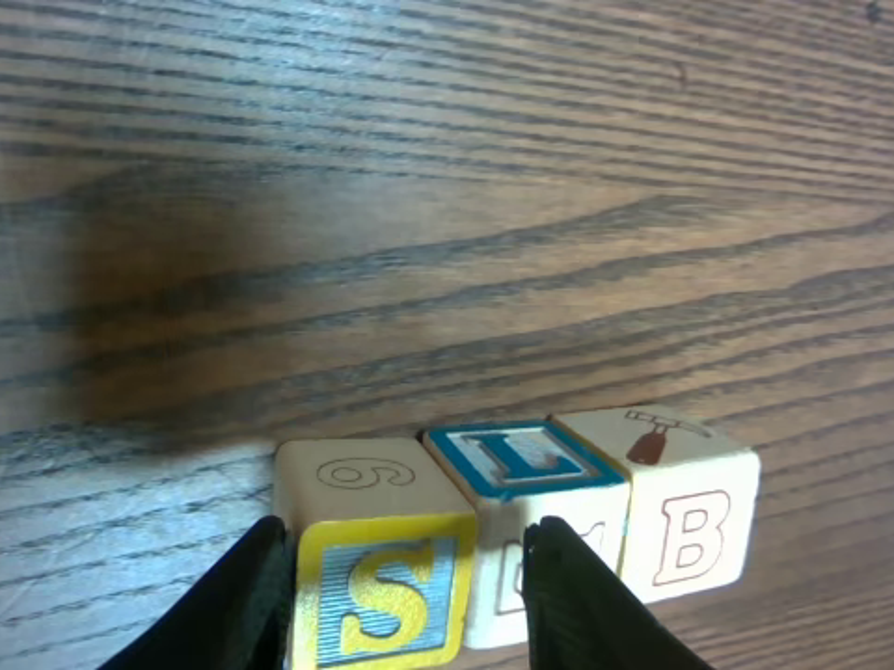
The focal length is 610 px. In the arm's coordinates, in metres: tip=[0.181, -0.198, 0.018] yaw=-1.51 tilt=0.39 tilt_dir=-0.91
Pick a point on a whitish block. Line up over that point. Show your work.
Whitish block: pixel (691, 471)
Going straight down, the gripper lands at: (394, 546)
Gap right in the image ≈ 0.058 m
Gap up in the image ≈ 0.004 m
Image right, in the arm's axes = (cos(yaw), sin(yaw)) = (cos(-1.51), sin(-1.51)) = (0.061, -0.998)
Image up, in the arm's axes = (-sin(yaw), cos(yaw)) = (0.998, 0.061)
Move = gap right × image right + gap up × image up = 0.058 × (0.061, -0.998) + 0.004 × (0.998, 0.061) = (0.008, -0.058) m
New position = tip + move = (0.181, -0.198) + (0.008, -0.058) = (0.189, -0.256) m
Distance to move = √(0.008² + (-0.058)²) = 0.059 m
Already lined up (within 0.02 m)? 0.059 ≥ 0.02, so no
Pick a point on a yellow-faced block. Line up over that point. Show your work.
Yellow-faced block: pixel (369, 503)
Going straight down, the gripper lands at: (394, 546)
Gap right in the image ≈ -0.003 m
Gap up in the image ≈ 0.005 m
Image right, in the arm's axes = (cos(yaw), sin(yaw)) = (cos(-1.51), sin(-1.51)) = (0.061, -0.998)
Image up, in the arm's axes = (-sin(yaw), cos(yaw)) = (0.998, 0.061)
Move = gap right × image right + gap up × image up = -0.003 × (0.061, -0.998) + 0.005 × (0.998, 0.061) = (0.005, 0.003) m
New position = tip + move = (0.181, -0.198) + (0.005, 0.003) = (0.186, -0.195) m
Distance to move = √(0.005² + 0.003²) = 0.006 m
Already lined up (within 0.02 m)? 0.006 < 0.02, so yes
